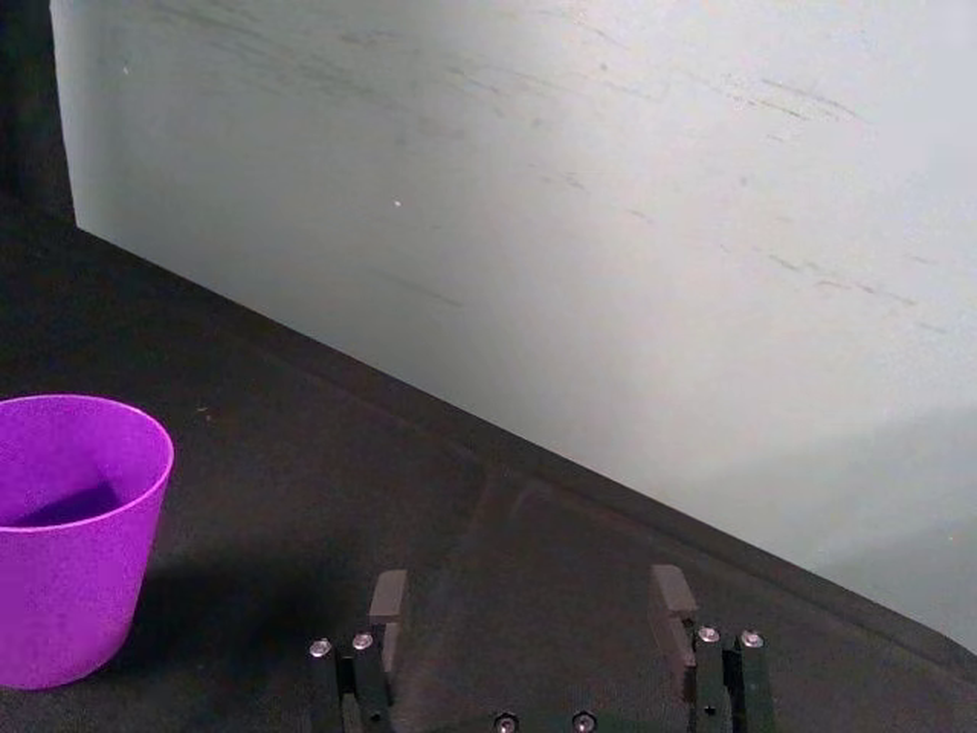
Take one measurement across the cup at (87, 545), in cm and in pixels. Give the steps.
Physical size ≈ 9.8 cm
Endpoints: (87, 396), (87, 674)
Size in the image = 674 − 396 = 278 px
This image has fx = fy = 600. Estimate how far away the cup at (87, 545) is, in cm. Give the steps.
Distance from the camera = focal length × physical size ÷ size in the image = 600 × 9.8 ÷ 278 = 21.2 cm
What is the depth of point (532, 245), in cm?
67.4
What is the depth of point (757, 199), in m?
0.587
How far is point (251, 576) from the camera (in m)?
0.274
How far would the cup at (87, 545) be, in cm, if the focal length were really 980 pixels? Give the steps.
Distance from the camera = focal length × physical size ÷ size in the image = 980 × 9.8 ÷ 278 = 34.5 cm
